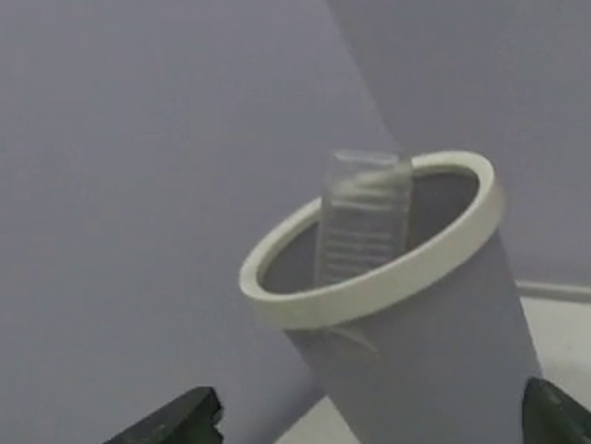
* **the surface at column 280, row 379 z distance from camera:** 99.3 cm
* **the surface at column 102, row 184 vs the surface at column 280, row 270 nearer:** The surface at column 280, row 270
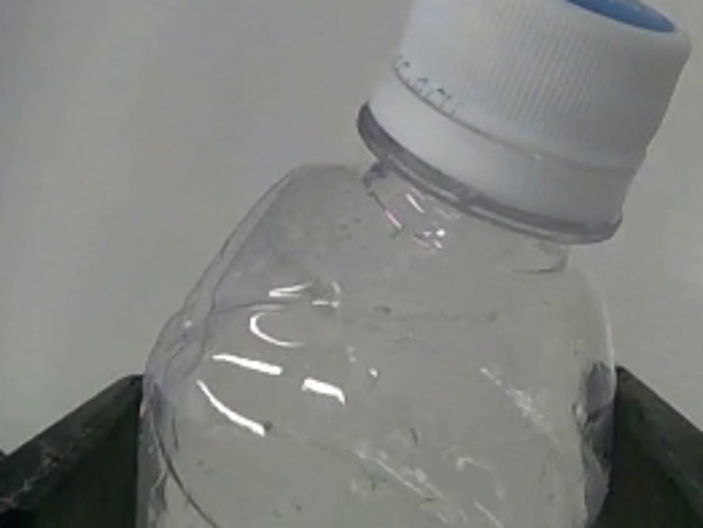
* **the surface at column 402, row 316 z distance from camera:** 12.2 cm
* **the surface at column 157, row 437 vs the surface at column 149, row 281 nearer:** The surface at column 157, row 437
